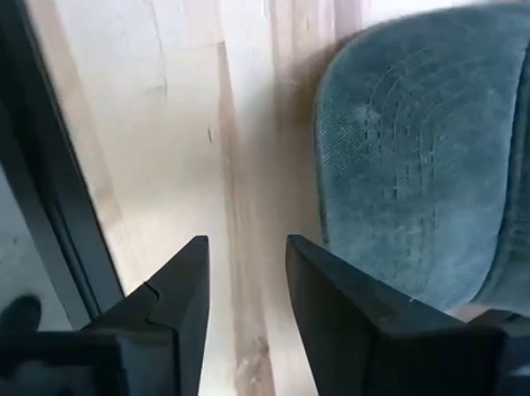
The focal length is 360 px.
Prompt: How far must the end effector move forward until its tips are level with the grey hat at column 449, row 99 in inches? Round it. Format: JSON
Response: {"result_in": 1}

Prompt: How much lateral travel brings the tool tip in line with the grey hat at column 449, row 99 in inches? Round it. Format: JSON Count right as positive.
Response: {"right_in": 3}

